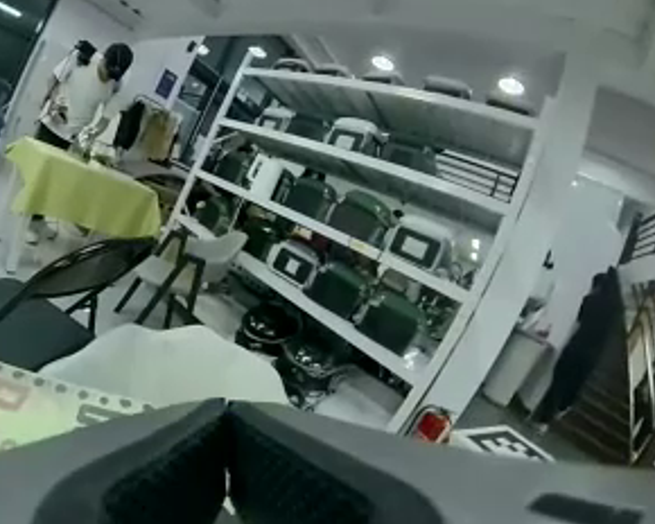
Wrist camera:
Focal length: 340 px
farther from lens, the point at (400, 19) or the point at (504, 355) = point at (504, 355)
d_depth(the point at (348, 7), the point at (398, 186)) (feet) = 1.2
Distance (the point at (504, 355), the point at (256, 136)) (feet) = 10.3
